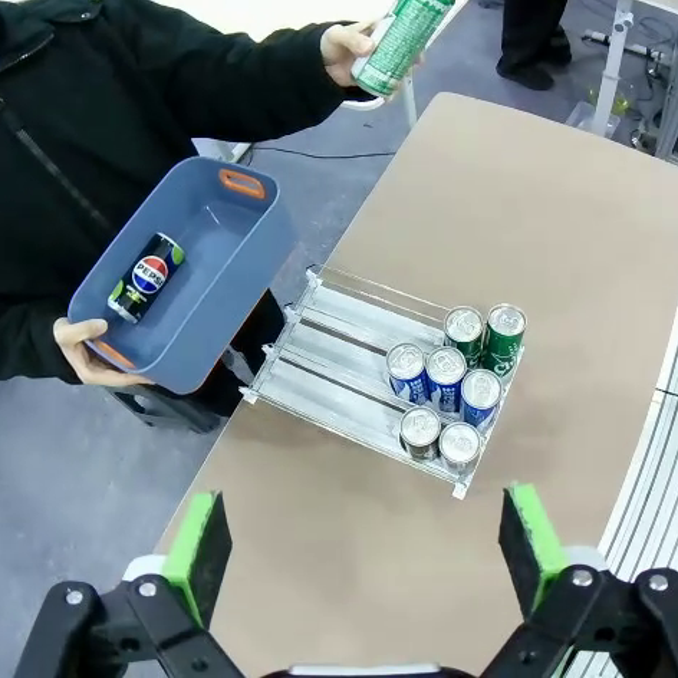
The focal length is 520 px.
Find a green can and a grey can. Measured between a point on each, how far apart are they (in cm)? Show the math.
Green can: pixel (504, 329), depth: about 64.8 cm
Grey can: pixel (418, 433), depth: about 63.6 cm
Difference in the image plane: about 17.2 cm
Depth difference = 64.8 - 63.6 = 1.2 cm
Distance = sqrt(difference in the image plane^2 + depth difference^2) = sqrt(17.2^2 + 1.2^2) = 17.2 cm
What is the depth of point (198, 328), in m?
0.58
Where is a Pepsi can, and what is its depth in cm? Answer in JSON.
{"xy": [135, 293], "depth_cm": 64.8}
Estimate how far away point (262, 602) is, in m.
0.69
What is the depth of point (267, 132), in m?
0.71
